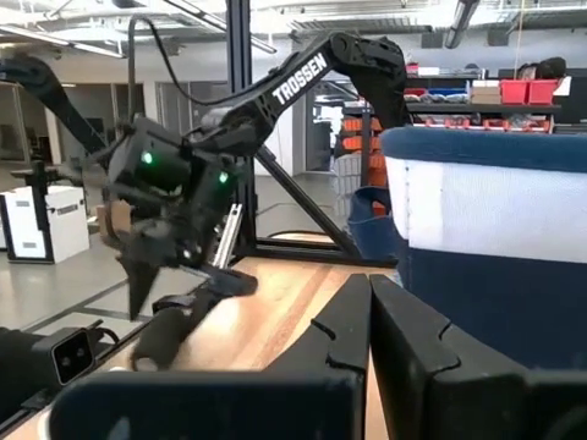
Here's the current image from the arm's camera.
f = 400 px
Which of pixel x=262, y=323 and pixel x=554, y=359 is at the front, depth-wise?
pixel x=554, y=359
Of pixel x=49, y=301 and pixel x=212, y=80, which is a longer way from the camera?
pixel x=212, y=80
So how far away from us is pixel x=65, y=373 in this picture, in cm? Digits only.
41.7
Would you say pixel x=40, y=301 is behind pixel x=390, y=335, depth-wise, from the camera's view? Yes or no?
yes
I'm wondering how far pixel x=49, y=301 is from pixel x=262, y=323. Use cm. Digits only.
254.6
